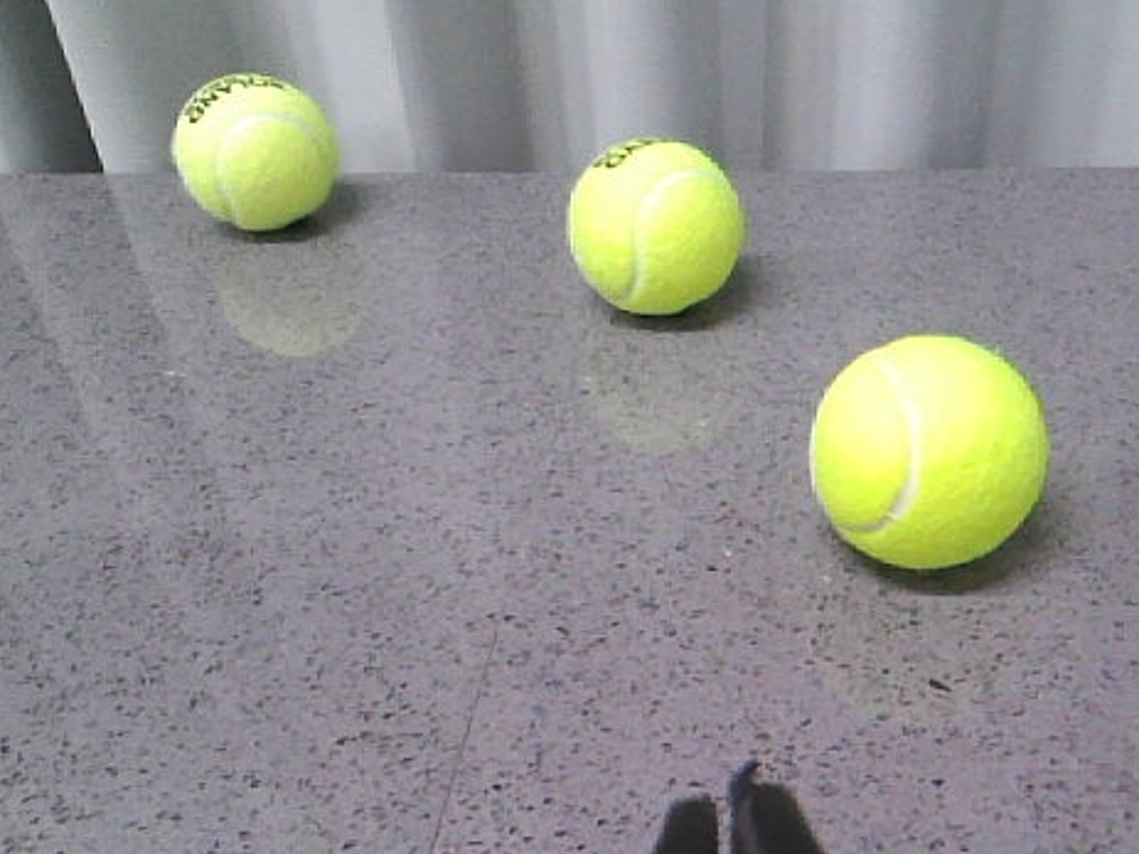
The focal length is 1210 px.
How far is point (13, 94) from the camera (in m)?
0.62
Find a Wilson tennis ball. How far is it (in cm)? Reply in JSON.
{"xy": [257, 156], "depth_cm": 52.0}
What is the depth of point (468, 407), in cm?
43.8
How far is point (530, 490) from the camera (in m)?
0.40
